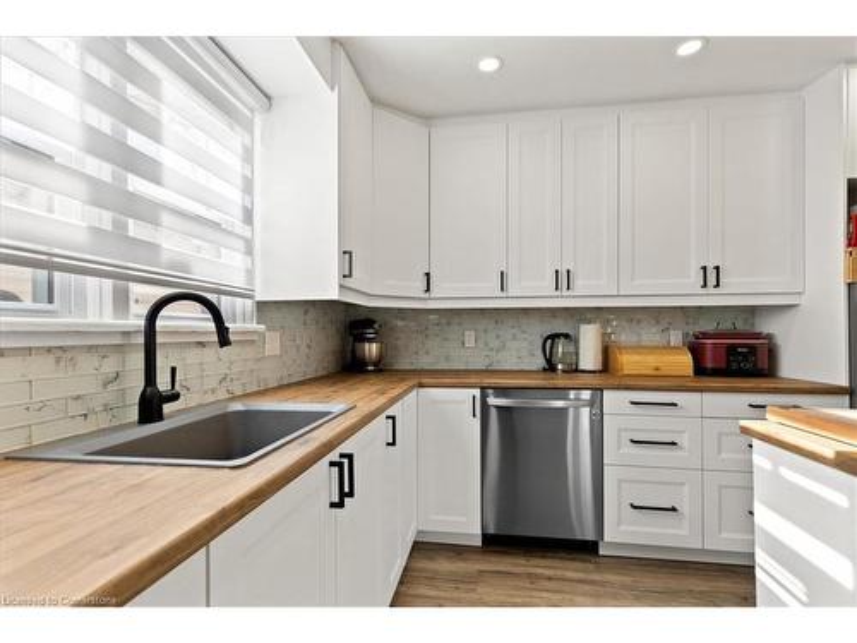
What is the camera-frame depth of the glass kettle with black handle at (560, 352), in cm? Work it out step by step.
Opposite edges: (558, 331), (558, 372)
True size across the view ≈ 24.2 cm
Size in pixels = 372 − 331 = 41 px
Focal length ≈ 490 px
Distance = focal length × true size ÷ size in pixels = 490 × 24.2 ÷ 41 = 289.2 cm
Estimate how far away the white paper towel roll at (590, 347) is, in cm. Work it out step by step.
Opposite edges: (590, 323), (590, 372)
True size across the view ≈ 28.2 cm
Size in pixels = 372 − 323 = 49 px
Distance = focal length × true size ÷ size in pixels = 490 × 28.2 ÷ 49 = 282.0 cm
